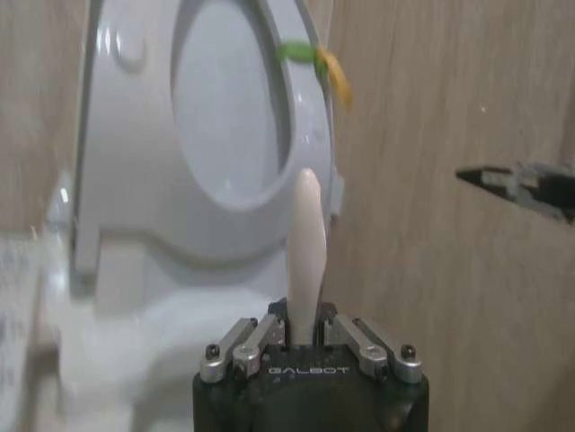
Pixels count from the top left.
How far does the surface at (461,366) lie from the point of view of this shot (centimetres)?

62.3

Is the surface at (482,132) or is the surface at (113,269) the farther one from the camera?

surface at (482,132)

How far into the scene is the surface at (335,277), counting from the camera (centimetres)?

89.1

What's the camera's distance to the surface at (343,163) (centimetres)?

87.5

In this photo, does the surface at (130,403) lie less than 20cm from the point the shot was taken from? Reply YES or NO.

NO

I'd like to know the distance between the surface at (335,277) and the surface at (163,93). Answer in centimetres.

66.0

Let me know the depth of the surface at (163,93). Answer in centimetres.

35.1

